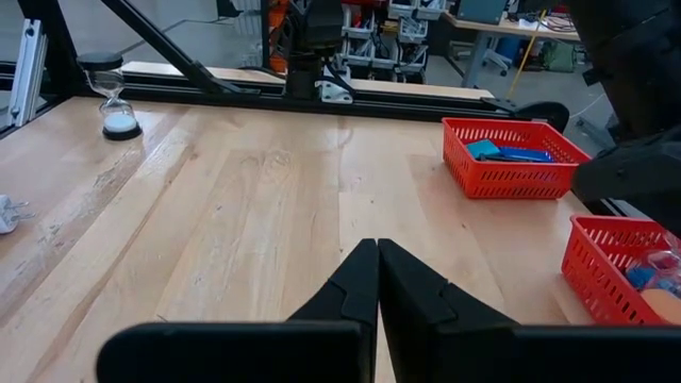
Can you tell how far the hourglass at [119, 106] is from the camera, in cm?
roughly 44.5 cm
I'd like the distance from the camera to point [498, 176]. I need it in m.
roughly 0.380 m
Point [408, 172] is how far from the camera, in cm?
roughly 44.1 cm
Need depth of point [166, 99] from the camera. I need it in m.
roughly 0.551 m
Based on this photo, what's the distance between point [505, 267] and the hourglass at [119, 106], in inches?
roughly 19.4 in
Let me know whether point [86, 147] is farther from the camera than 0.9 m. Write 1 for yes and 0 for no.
0
